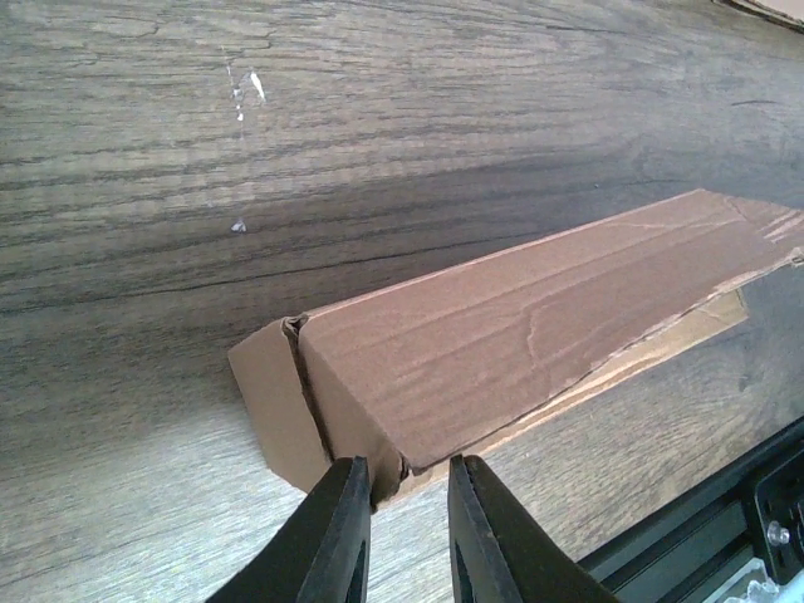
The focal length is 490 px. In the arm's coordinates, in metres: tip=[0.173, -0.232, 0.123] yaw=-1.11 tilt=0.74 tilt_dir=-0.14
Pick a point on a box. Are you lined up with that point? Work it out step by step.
Box: pixel (420, 371)
Going straight down, the gripper lands at: (410, 485)
Gap right in the image ~ 0.004 m
Gap up in the image ~ 0.022 m
Image right, in the arm's axes = (cos(yaw), sin(yaw)) = (cos(-1.11), sin(-1.11)) = (0.445, -0.896)
Image up, in the arm's axes = (-sin(yaw), cos(yaw)) = (0.896, 0.445)
Move = gap right * image right + gap up * image up = 0.004 * (0.445, -0.896) + 0.022 * (0.896, 0.445) = (0.021, 0.006) m
Target = tip + move = (0.173, -0.232) + (0.021, 0.006) = (0.194, -0.226) m
Length of the move = sqrt(0.021**2 + 0.006**2) = 0.022 m
Lined up (within 0.02 m)? 0.022 >= 0.02, so no
